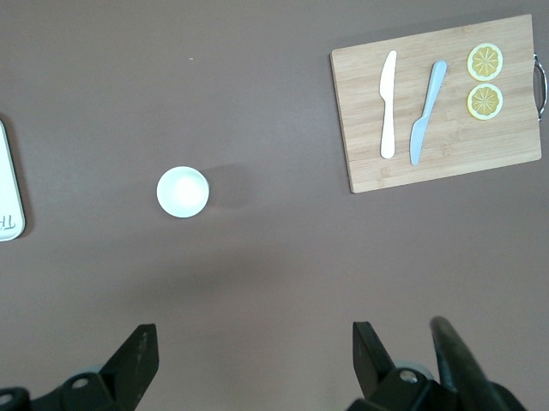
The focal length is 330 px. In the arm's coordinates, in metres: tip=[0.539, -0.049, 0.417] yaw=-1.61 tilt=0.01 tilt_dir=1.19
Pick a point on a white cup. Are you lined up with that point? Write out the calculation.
White cup: pixel (182, 188)
Spot straight below the gripper: (269, 213)
Offset right in the picture ≈ -0.134 m
Offset up in the picture ≈ 0.048 m
Picture right, in the arm's axes = (cos(yaw), sin(yaw)) = (cos(-1.61), sin(-1.61)) = (-0.039, -0.999)
Picture up, in the arm's axes = (-sin(yaw), cos(yaw)) = (0.999, -0.039)
Move = offset right · picture right + offset up · picture up = -0.134 · (-0.039, -0.999) + 0.048 · (0.999, -0.039) = (0.053, 0.132) m
Target = tip + move = (0.539, -0.049) + (0.053, 0.132) = (0.592, 0.083) m
Length of the move = √(0.053² + 0.132²) = 0.142 m
Lined up (within 0.02 m)? 0.142 ≥ 0.02, so no
